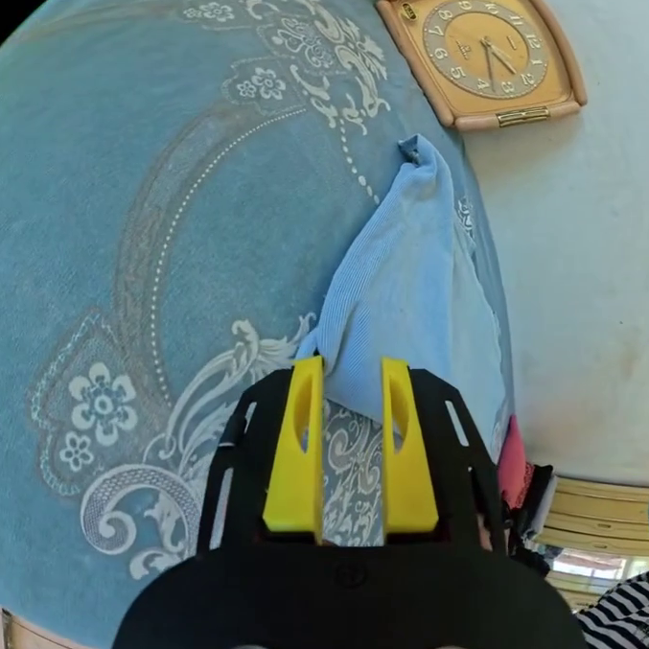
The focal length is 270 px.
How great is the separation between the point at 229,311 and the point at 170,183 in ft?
0.27

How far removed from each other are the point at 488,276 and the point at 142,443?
2.228 ft

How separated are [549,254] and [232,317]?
2.582 ft

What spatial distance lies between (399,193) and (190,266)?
210 mm

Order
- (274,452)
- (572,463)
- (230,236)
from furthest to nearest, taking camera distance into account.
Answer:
(572,463)
(230,236)
(274,452)

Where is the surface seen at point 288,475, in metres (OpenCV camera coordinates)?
(-0.011, 0.042, 0.068)

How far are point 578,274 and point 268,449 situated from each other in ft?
2.82

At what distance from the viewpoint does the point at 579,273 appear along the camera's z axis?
1.717ft

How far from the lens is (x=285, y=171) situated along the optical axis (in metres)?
0.18

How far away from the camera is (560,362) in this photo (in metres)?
0.73

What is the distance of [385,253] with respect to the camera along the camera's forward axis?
0.771 feet

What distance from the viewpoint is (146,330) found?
0.12 metres

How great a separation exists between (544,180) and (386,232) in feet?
1.85

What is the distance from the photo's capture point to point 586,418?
30.86 inches

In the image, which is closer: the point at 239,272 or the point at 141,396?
the point at 141,396

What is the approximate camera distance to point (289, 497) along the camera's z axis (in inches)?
2.43

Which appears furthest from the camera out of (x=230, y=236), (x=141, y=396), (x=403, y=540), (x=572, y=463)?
(x=572, y=463)

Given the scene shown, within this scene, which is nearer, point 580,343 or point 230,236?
point 230,236

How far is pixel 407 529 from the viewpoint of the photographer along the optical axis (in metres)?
0.05

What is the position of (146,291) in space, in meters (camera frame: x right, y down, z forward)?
(-0.089, -0.019, 0.120)

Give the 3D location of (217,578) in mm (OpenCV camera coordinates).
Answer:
(-25, 52, 38)

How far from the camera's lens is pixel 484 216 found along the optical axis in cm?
57.8

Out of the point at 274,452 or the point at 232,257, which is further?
the point at 232,257
